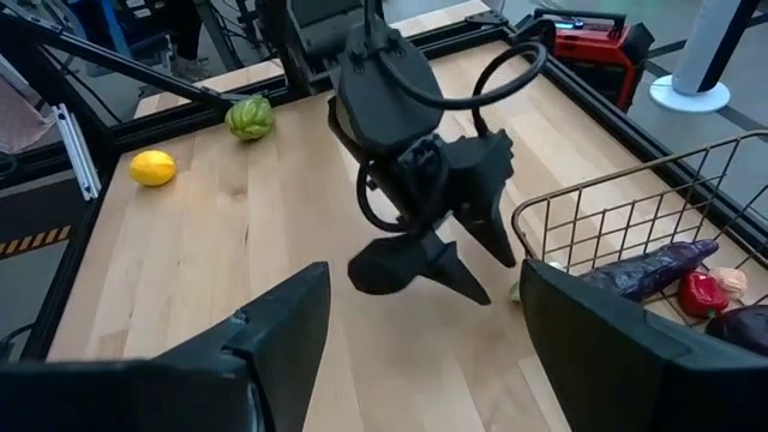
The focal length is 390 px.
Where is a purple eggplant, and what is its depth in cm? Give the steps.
Location: (636, 276)
Edge pixels: (646, 253), (658, 290)
Size in the image = √((658 − 646)² + (290 − 253)²) = 39 px
Real size ≈ 3.3 cm
Depth = focal length × real size / size in the image = 390 × 3.3 / 39 = 33.0 cm
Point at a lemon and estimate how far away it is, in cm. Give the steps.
Location: (153, 167)
Edge pixels: (152, 150), (152, 185)
Size in the image = 185 − 150 = 35 px
Real size ≈ 5.1 cm
Depth = focal length × real size / size in the image = 390 × 5.1 / 35 = 56.8 cm
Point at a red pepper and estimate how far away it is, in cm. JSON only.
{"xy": [702, 300], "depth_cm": 31.7}
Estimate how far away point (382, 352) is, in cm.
36.2
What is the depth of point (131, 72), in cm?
59.7
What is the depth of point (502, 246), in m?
0.35
